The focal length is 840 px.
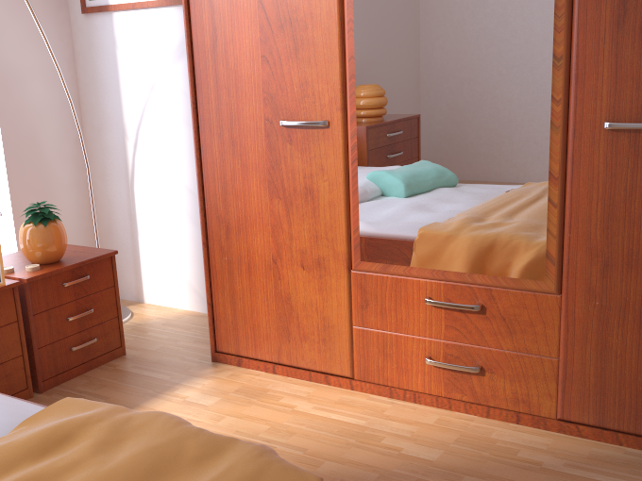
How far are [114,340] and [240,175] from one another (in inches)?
34.0

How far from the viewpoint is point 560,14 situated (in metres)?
2.24

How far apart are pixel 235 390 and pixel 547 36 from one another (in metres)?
1.52

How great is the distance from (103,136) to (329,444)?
2041mm

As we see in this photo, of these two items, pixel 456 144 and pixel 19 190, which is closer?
pixel 456 144

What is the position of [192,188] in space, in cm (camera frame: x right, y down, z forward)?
(-56, -23, 364)

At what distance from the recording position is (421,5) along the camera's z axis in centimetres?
243

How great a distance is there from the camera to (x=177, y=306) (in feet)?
12.6

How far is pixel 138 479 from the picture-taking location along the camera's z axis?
1.62m

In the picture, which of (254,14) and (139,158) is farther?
(139,158)

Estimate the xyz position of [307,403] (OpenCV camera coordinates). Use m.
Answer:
(-0.05, 0.54, 2.76)

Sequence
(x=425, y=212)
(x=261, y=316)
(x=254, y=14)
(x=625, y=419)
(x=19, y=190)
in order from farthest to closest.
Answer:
(x=19, y=190), (x=261, y=316), (x=254, y=14), (x=425, y=212), (x=625, y=419)

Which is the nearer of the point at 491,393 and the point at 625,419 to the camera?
the point at 625,419

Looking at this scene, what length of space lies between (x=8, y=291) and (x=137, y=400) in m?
0.57

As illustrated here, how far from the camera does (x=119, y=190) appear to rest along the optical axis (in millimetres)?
3871

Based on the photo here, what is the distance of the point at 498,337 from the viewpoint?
99.9 inches

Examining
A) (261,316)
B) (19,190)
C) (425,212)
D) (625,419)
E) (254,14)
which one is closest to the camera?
(625,419)

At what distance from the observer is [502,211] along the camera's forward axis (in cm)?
243

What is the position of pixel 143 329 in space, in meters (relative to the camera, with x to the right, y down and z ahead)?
(-0.77, 0.38, 3.56)

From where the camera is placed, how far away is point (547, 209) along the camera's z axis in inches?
93.1

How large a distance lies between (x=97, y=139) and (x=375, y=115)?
177 cm

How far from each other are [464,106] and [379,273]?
608 millimetres

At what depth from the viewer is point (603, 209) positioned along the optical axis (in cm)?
229
